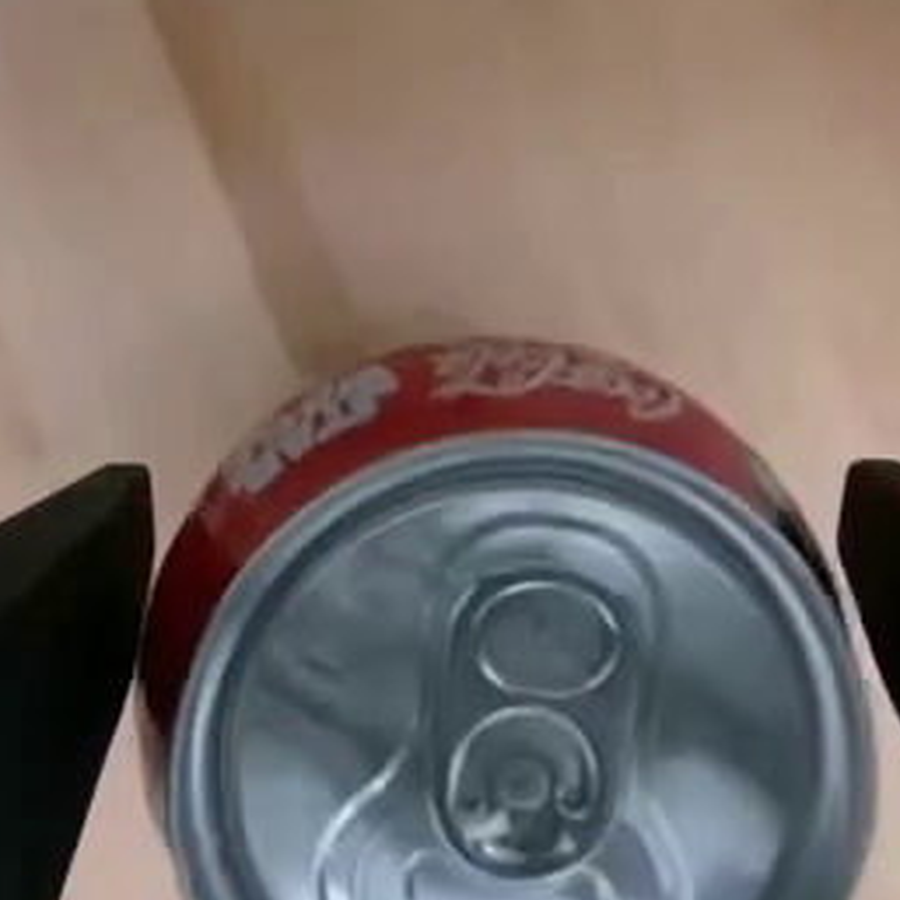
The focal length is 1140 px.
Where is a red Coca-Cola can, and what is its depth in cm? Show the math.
Location: (502, 698)
Opposite edges: (148, 633), (845, 633)
Size in the image = 845 - 148 = 697 px
Physical size ≈ 5.5 cm
Depth = focal length × physical size / size in the image = 1140 × 5.5 / 697 = 9.0 cm
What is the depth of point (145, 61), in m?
0.203
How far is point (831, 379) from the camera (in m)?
0.209
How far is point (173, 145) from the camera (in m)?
0.203
